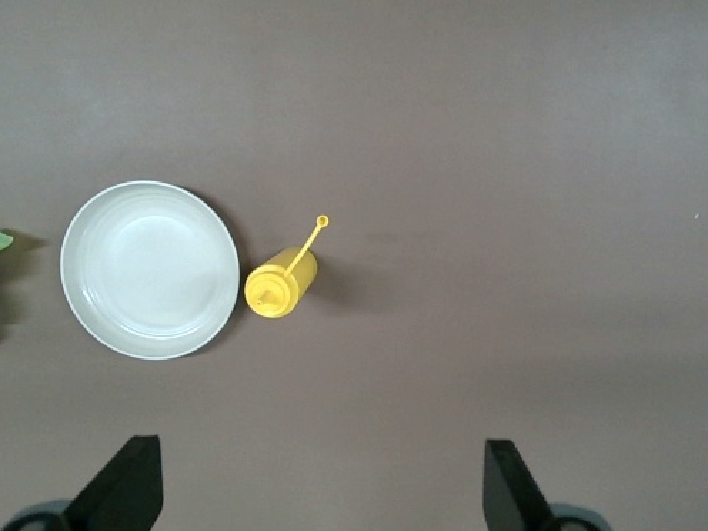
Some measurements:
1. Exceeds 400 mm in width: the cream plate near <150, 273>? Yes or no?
no
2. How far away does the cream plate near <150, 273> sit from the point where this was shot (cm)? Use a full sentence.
The camera sees the cream plate near <150, 273> at a depth of 61.7 cm.
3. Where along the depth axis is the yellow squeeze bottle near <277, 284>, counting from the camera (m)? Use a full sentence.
Relative to the camera, the yellow squeeze bottle near <277, 284> sits at a depth of 0.468 m.
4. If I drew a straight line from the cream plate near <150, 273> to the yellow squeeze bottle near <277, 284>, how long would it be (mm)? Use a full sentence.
A string stretched from the cream plate near <150, 273> to the yellow squeeze bottle near <277, 284> would measure 223 mm.
